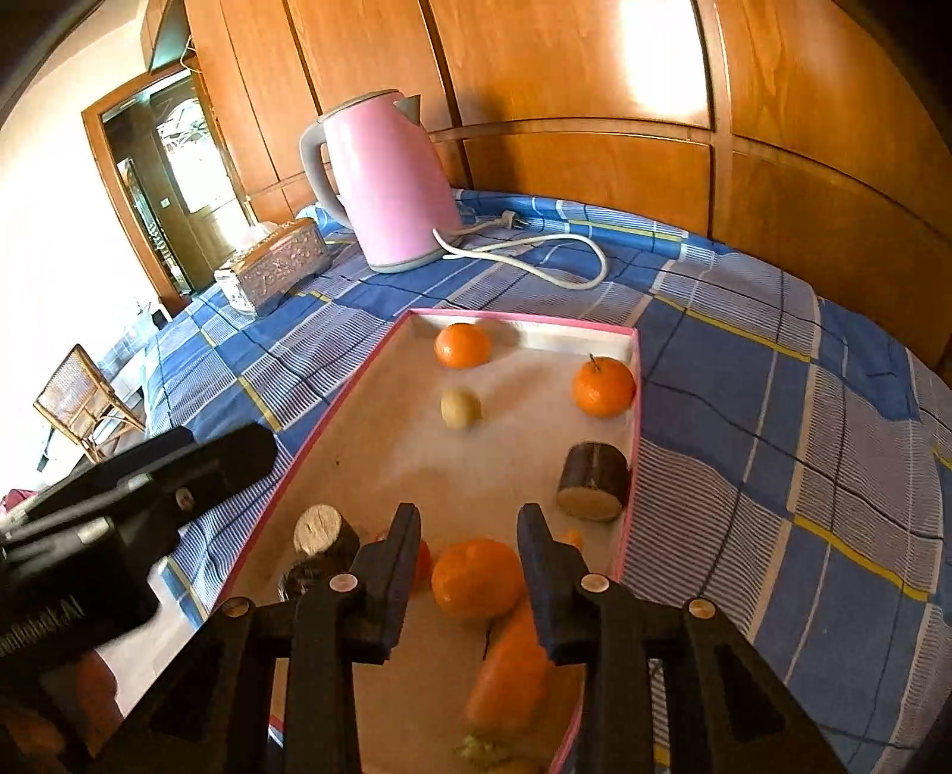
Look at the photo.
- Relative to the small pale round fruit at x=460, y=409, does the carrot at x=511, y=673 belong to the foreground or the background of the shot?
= the foreground
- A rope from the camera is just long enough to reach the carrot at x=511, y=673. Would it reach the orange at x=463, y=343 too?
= no
